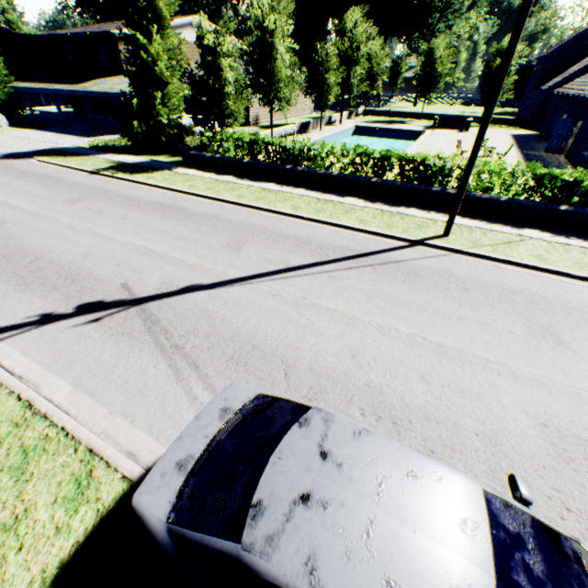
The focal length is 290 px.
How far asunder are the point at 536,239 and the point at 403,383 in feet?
27.0

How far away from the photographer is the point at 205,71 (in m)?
14.3

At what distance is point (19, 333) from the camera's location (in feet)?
19.5

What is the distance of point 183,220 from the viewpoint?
10.6 m

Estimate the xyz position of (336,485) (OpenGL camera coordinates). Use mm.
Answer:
(339, -1521, -2334)

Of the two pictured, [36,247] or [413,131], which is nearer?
[36,247]

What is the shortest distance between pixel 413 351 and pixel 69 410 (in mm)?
6005

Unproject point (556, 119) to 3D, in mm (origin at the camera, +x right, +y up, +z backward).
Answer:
(22235, 14758, -24922)

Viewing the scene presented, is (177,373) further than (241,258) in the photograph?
No

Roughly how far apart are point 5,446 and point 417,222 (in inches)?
456

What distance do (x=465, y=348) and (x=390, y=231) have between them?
16.9ft

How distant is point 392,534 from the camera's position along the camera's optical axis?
2090mm

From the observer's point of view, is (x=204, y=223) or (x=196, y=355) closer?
(x=196, y=355)

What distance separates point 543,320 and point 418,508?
6.38 metres

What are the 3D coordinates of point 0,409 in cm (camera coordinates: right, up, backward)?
(-448, -176, -448)

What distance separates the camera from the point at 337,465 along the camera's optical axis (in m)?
2.46

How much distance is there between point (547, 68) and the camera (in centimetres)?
3828

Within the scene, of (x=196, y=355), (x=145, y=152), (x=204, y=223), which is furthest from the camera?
(x=145, y=152)

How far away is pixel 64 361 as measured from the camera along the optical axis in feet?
17.7

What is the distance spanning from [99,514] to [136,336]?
3147 mm

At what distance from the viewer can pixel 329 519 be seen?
2152mm

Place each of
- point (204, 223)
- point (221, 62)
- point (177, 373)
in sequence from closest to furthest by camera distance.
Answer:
point (177, 373) < point (204, 223) < point (221, 62)

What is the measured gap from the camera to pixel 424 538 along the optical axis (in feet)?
6.82
